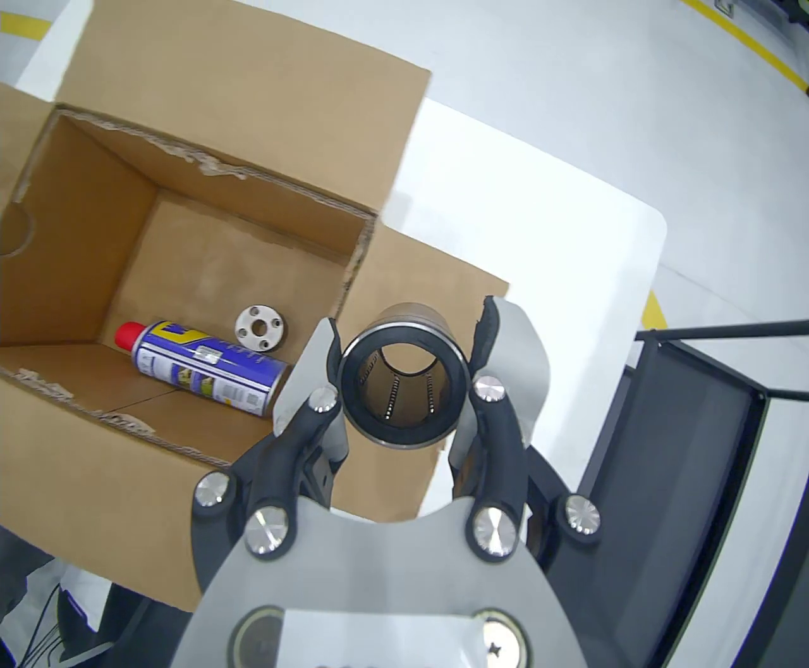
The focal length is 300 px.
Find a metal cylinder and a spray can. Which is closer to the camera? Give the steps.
Metal cylinder: pixel (392, 409), depth ≈ 11.8 cm
Spray can: pixel (217, 369), depth ≈ 31.5 cm
Depths: 11.8 < 31.5
Closer: metal cylinder
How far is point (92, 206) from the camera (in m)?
0.306
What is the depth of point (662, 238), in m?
0.439
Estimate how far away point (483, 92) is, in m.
1.149
